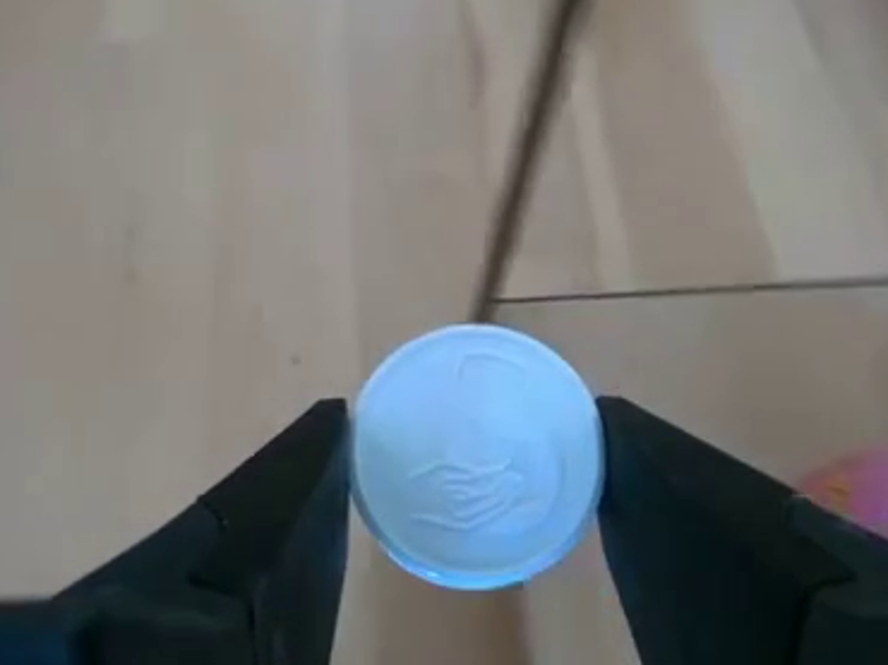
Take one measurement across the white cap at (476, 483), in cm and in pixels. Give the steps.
Physical size ≈ 3.4 cm
Opposite edges: (476, 325), (476, 586)
Size in the image = 586 − 325 = 261 px
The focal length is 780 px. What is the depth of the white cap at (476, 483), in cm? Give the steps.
Distance from the camera = focal length × physical size ÷ size in the image = 780 × 3.4 ÷ 261 = 10.2 cm
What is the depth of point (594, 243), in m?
0.27
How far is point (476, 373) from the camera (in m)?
0.10
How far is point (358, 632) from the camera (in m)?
0.21
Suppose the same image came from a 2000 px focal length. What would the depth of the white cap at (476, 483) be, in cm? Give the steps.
Distance from the camera = focal length × physical size ÷ size in the image = 2000 × 3.4 ÷ 261 = 26.1 cm
